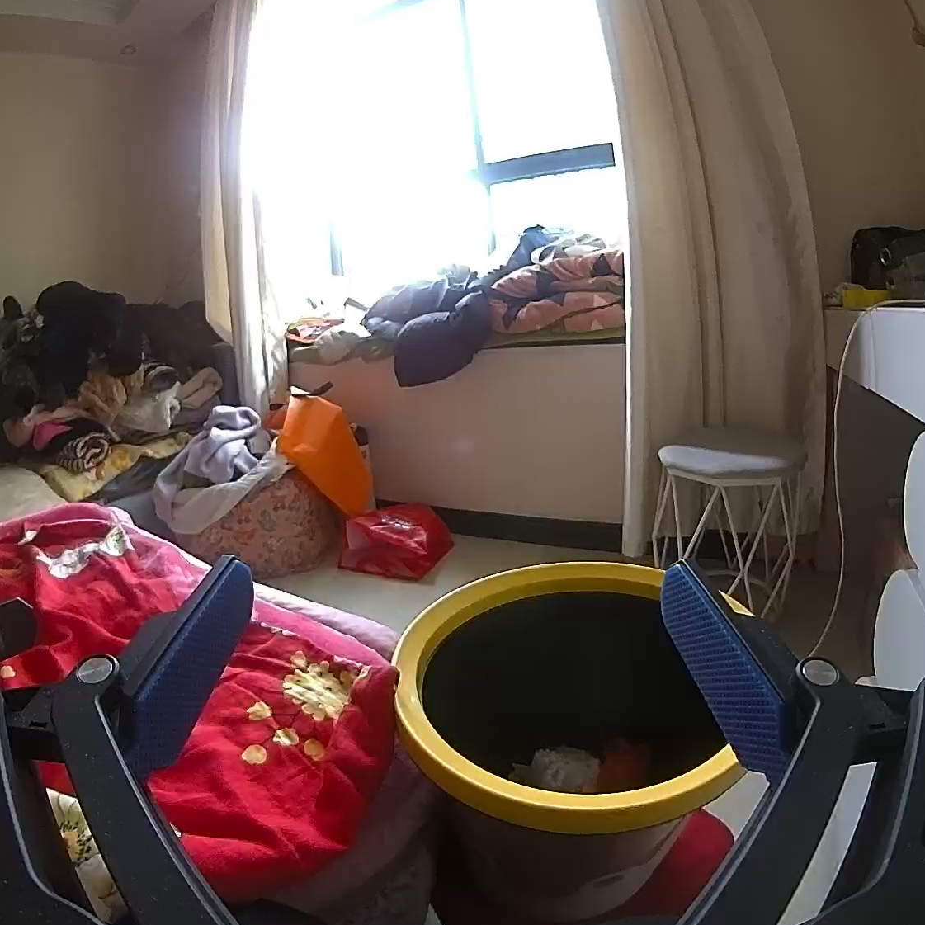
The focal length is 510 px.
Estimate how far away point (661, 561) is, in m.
1.164
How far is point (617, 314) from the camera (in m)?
1.346
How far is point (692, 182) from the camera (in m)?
1.071
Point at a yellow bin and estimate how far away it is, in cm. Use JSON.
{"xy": [523, 661], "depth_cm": 40.8}
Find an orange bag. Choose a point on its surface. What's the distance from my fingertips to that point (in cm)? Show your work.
Where the fingertips would meet: pixel (463, 562), depth: about 12.9 cm
Orange bag: pixel (317, 437), depth: about 160.7 cm
Ahead = object depth - fingertip depth = 160.7 - 12.9 = 147.8 cm
Right of the fingertips: about -46.4 cm
Down from the fingertips: about 1.1 cm
Total distance = sqrt(ahead^2 + right^2 + down^2) = sqrt(147.8^2 + (-46.4)^2 + 1.1^2) = 154.9 cm
